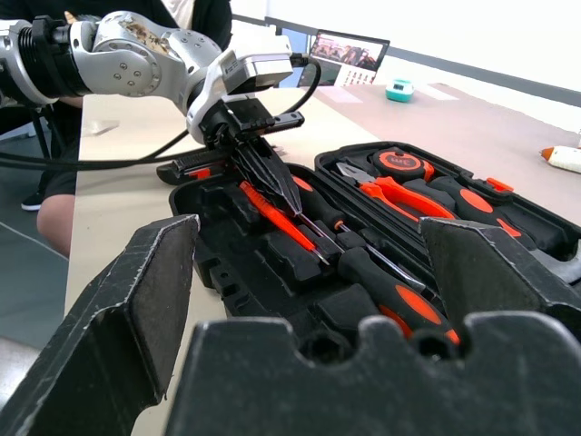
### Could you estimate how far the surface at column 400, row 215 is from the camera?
Around 0.296 metres.

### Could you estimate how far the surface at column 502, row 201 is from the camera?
Around 0.334 metres.

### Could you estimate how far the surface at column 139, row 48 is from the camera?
Around 0.277 metres.

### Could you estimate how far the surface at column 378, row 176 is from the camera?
Around 0.373 metres.

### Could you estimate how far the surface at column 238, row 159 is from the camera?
Around 0.304 metres.

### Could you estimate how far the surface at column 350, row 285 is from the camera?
Around 0.242 metres.

